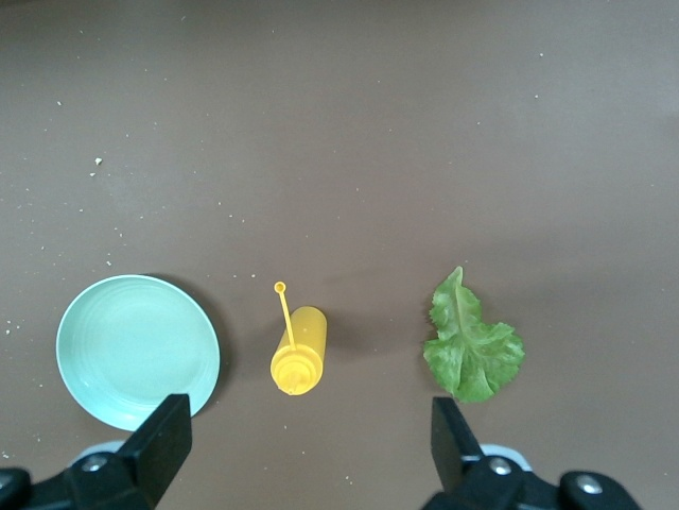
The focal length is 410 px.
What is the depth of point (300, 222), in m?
0.49
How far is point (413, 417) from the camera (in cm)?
52.8
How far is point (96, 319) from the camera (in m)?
0.50
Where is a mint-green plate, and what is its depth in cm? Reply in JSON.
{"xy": [138, 344], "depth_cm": 51.0}
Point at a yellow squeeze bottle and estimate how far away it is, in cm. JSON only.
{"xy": [300, 353], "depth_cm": 36.5}
